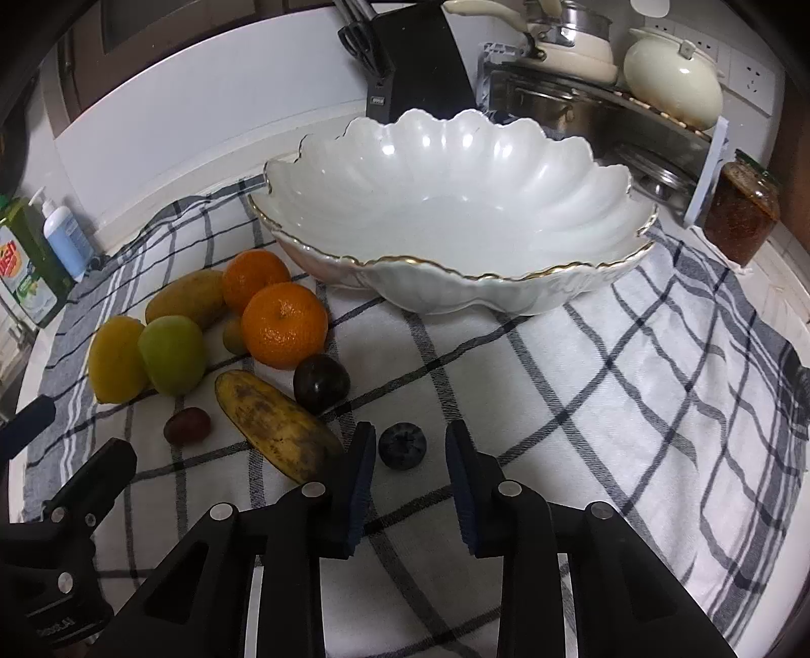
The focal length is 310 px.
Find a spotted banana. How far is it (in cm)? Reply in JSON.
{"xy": [276, 425], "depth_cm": 12.2}
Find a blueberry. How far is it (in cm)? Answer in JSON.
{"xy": [401, 447], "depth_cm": 12.8}
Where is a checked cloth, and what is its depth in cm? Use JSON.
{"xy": [557, 405], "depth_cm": 14.8}
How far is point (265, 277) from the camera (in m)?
0.169
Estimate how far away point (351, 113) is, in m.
0.392
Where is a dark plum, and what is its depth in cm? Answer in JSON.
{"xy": [322, 383], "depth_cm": 14.1}
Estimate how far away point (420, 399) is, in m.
0.155
